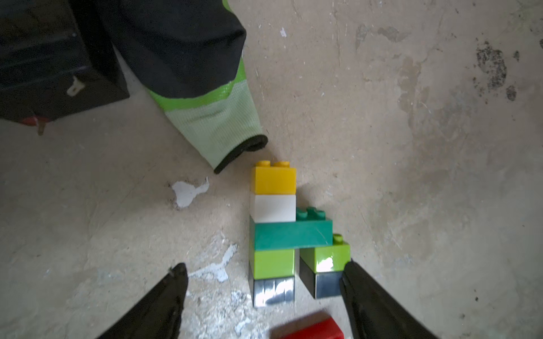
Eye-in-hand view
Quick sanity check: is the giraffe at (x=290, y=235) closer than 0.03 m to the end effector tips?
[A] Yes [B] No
B
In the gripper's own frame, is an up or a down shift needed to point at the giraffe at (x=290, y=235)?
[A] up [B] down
B
